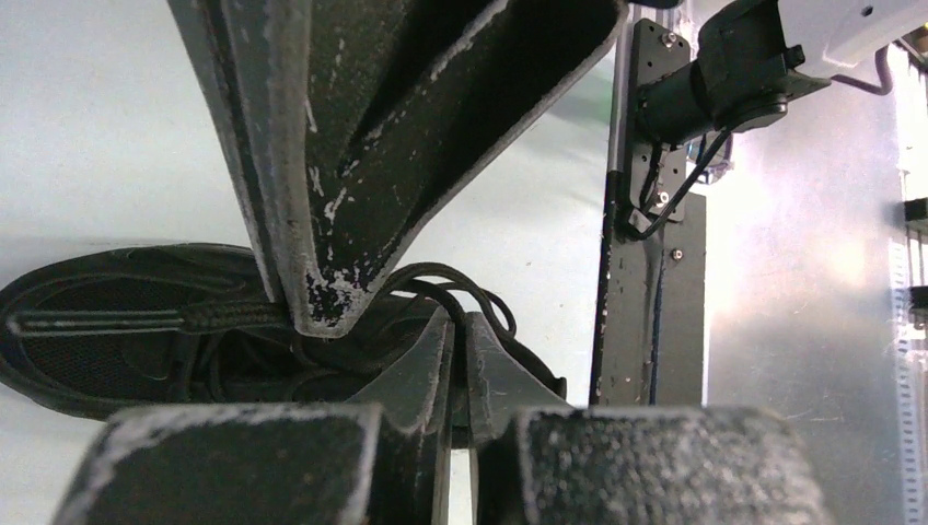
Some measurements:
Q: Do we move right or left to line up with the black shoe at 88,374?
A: Left.
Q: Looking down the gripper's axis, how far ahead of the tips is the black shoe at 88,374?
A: I'd say 1 cm.
